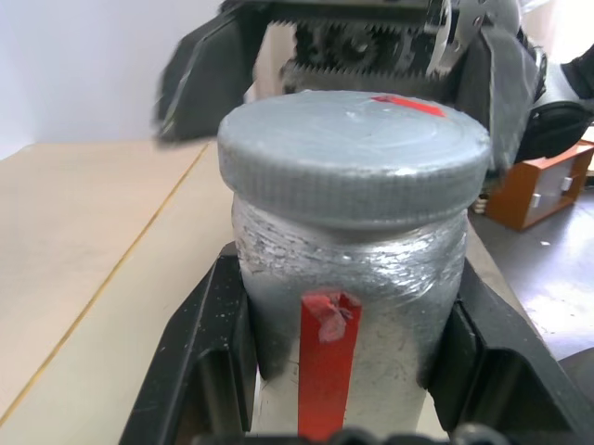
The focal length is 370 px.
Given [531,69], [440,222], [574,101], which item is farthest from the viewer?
[574,101]

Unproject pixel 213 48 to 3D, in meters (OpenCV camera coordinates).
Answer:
(-0.020, -0.043, 0.088)

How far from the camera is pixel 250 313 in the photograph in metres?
0.072

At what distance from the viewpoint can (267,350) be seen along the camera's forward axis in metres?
0.073

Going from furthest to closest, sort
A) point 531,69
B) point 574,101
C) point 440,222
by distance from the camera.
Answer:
point 574,101 → point 531,69 → point 440,222

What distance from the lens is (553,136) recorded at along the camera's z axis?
277 mm

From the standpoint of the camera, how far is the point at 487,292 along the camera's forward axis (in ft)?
0.234

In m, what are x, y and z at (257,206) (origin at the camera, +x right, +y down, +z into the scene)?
(-0.006, -0.003, 0.058)

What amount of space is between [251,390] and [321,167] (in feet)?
0.159

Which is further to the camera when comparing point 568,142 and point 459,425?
point 568,142

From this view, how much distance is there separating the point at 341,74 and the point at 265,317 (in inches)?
3.58

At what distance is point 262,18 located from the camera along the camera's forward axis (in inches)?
4.49

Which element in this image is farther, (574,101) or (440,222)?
(574,101)

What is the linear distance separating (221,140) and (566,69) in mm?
320

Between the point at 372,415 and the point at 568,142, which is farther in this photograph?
the point at 568,142

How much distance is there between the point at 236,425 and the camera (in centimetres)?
6.9

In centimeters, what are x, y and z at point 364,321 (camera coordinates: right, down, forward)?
(1.1, 1.6, 6.0)

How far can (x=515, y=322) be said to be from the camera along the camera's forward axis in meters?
0.064

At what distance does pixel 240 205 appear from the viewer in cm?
6.2

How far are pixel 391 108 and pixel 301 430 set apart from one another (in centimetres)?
7.0

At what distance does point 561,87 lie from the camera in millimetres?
265

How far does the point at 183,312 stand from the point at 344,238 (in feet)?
0.112
